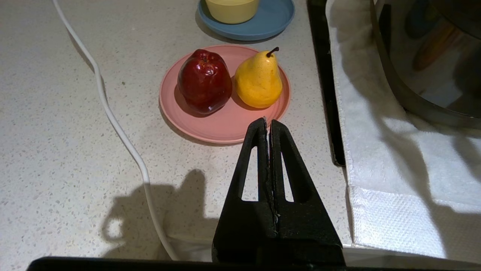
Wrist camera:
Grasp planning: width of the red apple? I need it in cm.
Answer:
6 centimeters
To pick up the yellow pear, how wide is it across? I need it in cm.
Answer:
6 centimeters
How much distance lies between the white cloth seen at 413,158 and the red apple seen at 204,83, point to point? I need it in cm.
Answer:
29 centimeters
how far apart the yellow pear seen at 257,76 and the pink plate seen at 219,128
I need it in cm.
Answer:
9 centimeters
